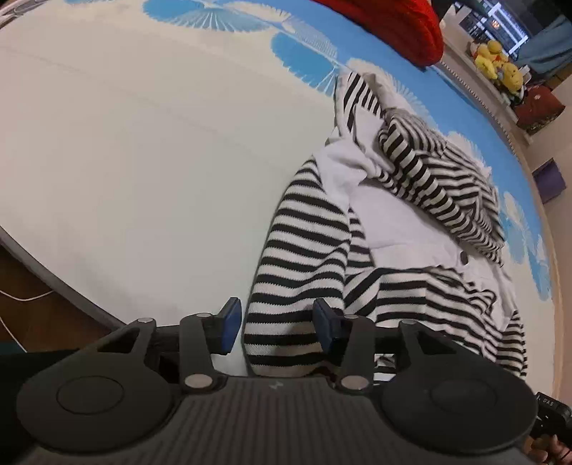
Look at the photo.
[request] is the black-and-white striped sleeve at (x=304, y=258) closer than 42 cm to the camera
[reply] Yes
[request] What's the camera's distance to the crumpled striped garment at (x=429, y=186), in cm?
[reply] Close to 29.7 cm.
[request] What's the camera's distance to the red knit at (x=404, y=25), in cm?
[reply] Approximately 58.0 cm.
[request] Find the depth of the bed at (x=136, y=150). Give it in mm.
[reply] 224 mm, roughly.
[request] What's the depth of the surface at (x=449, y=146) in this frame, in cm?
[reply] It's 40.5 cm away.
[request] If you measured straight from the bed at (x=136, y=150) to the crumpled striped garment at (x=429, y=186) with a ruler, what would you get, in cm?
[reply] Just about 33.9 cm.
